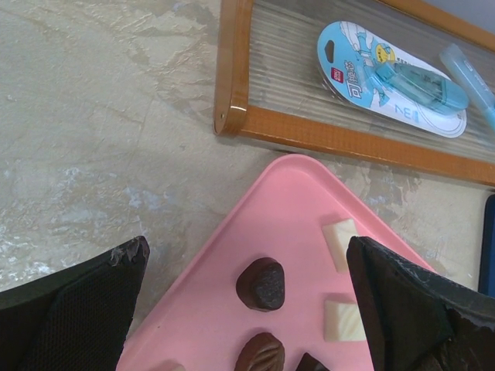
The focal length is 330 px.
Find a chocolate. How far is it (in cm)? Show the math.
Location: (261, 281)
Edge pixels: (260, 258), (260, 310)
Size in pixels = 310 − 258 = 52 px
Physical size ≈ 3.1 cm
Distance = focal length × physical size ÷ size in pixels = 330 × 3.1 ÷ 52 = 19.7 cm
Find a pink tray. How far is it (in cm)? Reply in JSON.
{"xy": [197, 328], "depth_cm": 19.1}
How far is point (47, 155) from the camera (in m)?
0.183
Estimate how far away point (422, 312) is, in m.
0.089
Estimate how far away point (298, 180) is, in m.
0.242
